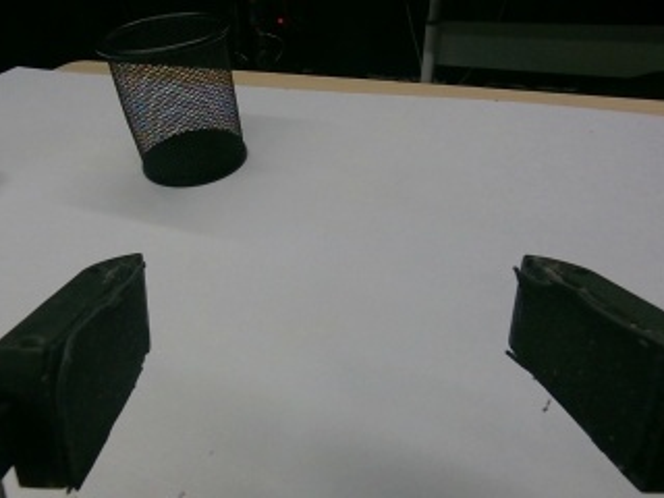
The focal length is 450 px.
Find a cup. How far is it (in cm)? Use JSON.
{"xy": [167, 50], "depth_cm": 26.7}
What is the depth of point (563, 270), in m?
0.084
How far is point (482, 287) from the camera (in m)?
0.230
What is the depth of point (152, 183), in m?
0.338
